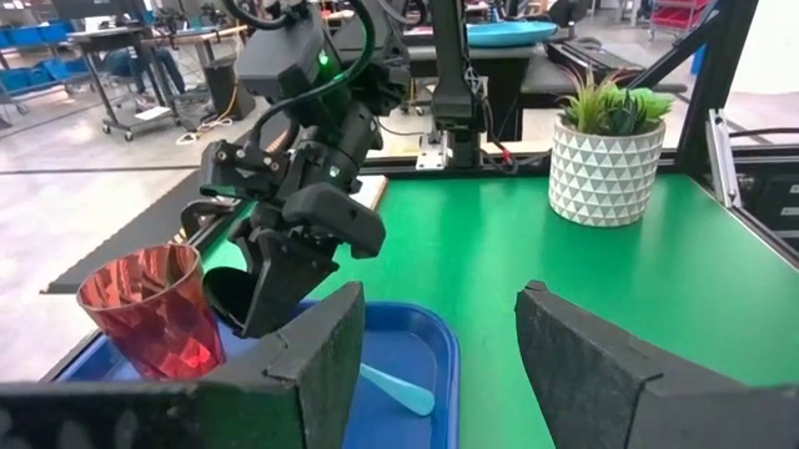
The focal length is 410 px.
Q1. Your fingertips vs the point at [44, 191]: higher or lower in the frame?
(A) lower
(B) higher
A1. A

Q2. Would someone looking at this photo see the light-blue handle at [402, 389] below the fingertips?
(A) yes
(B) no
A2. A

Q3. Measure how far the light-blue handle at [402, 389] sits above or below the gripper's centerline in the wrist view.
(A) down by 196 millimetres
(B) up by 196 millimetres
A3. A

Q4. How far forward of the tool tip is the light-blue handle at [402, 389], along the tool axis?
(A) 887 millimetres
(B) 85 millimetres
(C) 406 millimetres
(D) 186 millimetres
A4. D

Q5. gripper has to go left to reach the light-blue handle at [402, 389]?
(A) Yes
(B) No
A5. A

